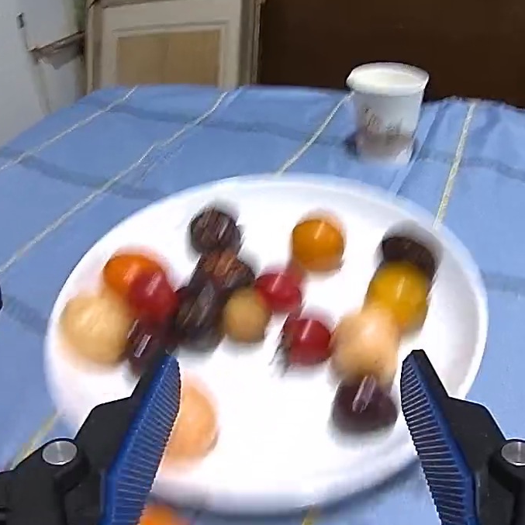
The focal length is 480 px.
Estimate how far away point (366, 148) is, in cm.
45.3
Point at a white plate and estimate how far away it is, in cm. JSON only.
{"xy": [278, 454], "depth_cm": 22.2}
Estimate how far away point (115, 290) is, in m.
0.275
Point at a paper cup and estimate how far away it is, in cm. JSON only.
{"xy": [386, 90], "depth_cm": 40.3}
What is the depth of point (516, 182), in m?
0.422
